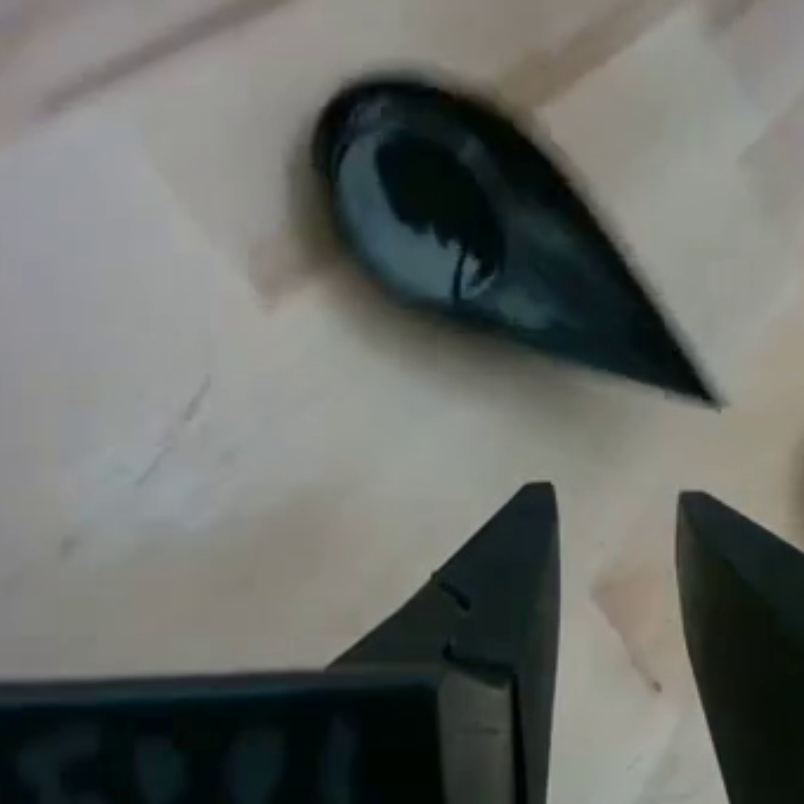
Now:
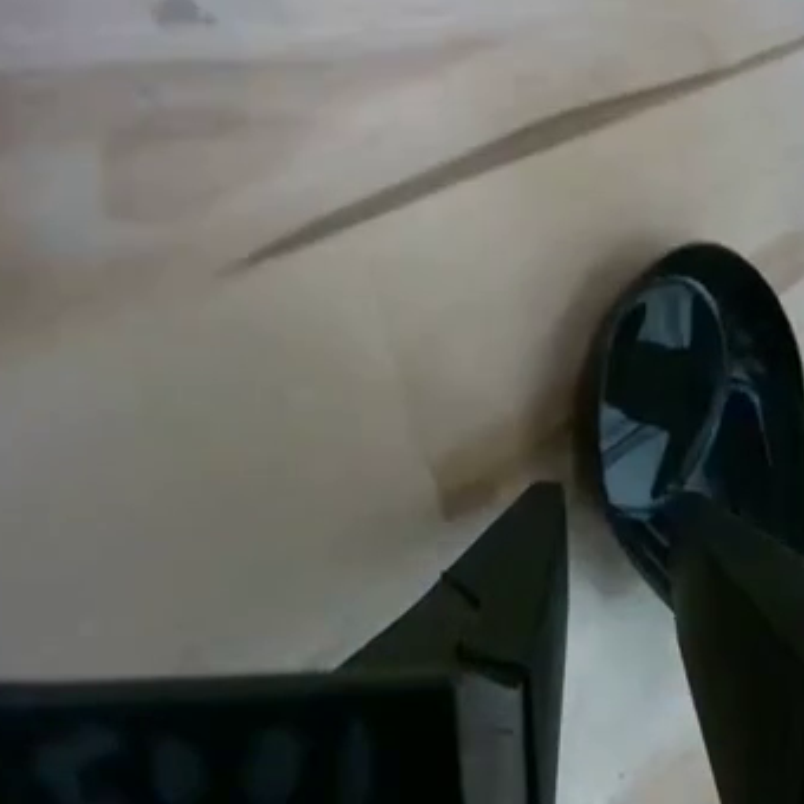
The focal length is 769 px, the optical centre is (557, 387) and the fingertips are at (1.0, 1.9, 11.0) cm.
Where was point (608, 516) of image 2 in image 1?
[409, 304]
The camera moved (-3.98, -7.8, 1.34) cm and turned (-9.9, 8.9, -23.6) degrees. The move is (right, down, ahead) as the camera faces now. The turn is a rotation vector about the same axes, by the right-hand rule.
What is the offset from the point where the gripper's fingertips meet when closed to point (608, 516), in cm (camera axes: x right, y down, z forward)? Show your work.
In image 1: (409, 304)
Lens distortion: small
Corrected for the turn = (409, 304) rotated by (9.9, -8.9, 23.6) degrees = (353, 80)
Parallax in y = 80 - 516 = -436 px
Pixels from centre = 80 - 387 = -307 px
Depth = (focal length · move down - pixels from centre · move ahead) / parallax = (769 · (-7.8) - (-307) · 1.34) / (-436) = (-5998.2 - (-411.38)) / (-436) = -5586.82 / (-436) = 12.8 cm
Right of the camera = (x - centre x) · depth / focal length = (608 - 557) · 12.8 / 769 = 0.8 cm
Down from the camera = (y - centre y) · depth / focal length = (516 - 387) · 12.8 / 769 = 2.1 cm
From the fingertips = (right, down, depth) - fingertips = (0.8, 2.1, 12.8) - (1.0, 1.9, 11.0) = (-0.2, 0.2, 1.8) cm
Between the fingers? no
